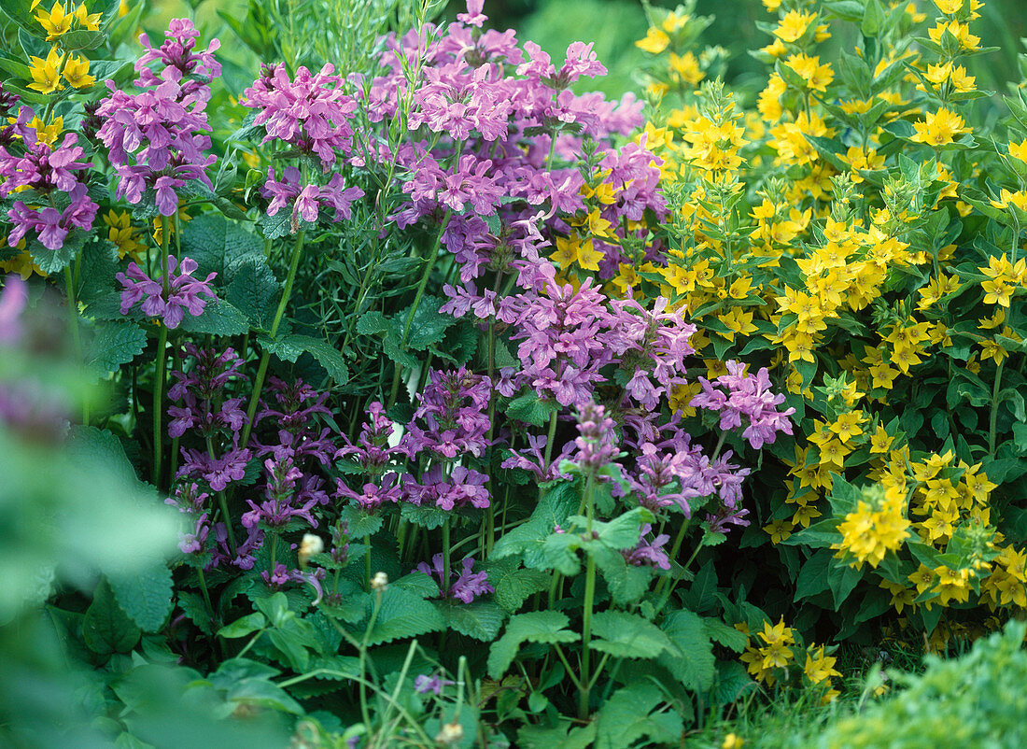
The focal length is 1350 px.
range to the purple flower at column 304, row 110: 737 mm
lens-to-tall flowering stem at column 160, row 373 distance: 786 mm
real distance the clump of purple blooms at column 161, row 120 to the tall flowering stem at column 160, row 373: 150 mm
